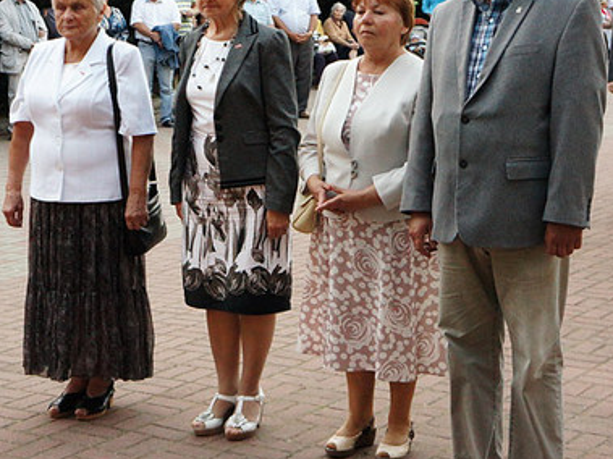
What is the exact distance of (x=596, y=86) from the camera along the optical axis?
436 cm

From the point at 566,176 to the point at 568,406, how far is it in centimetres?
188

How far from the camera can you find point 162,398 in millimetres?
6200

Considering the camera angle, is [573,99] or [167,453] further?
[167,453]

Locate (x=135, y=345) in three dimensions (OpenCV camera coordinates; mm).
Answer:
(-743, 501, 5830)

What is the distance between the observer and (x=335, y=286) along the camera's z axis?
17.3ft

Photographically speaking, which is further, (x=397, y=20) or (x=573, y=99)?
(x=397, y=20)

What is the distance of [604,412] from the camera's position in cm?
584

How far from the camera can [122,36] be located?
18620 millimetres

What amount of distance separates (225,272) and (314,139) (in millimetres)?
667

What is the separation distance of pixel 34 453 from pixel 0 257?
4.36m

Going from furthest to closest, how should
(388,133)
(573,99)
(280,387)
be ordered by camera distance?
(280,387), (388,133), (573,99)

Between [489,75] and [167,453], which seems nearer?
[489,75]

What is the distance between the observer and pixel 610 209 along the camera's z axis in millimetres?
11542

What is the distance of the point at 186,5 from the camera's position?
19094 millimetres

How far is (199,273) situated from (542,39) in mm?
1947

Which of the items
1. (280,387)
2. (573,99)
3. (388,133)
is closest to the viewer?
(573,99)

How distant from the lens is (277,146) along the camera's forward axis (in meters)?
5.49

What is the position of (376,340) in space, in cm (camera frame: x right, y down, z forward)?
(27, 43, 520)

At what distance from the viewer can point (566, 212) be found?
4318 millimetres

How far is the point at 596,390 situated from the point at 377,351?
4.80 ft

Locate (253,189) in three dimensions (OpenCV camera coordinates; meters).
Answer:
(-0.22, -0.16, 5.55)

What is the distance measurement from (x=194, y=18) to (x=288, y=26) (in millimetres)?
1731
